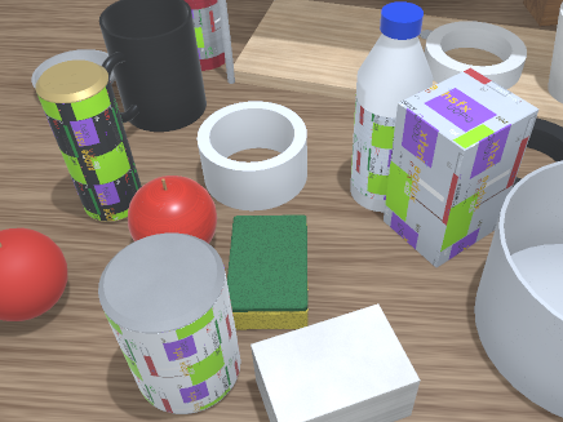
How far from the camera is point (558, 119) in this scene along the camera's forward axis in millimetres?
595

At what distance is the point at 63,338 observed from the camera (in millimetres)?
458

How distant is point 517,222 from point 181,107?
0.34m

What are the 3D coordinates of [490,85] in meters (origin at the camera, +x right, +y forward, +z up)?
(0.156, 0.447, 0.093)

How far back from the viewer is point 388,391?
0.36 meters

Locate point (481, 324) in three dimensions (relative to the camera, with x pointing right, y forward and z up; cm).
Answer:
(14.8, 43.6, -8.4)

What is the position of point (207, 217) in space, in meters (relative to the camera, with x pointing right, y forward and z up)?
(-0.058, 0.477, -0.005)

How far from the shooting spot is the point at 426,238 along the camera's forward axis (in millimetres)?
482

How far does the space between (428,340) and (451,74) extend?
30.7cm

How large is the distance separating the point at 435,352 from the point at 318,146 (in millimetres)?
250

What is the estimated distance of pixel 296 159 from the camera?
525 millimetres

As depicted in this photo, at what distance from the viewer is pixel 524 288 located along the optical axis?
1.174ft

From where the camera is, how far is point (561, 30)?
573mm

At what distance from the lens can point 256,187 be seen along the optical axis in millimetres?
524

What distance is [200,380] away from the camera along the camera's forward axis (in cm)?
38.1

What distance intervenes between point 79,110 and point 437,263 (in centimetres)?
30.0
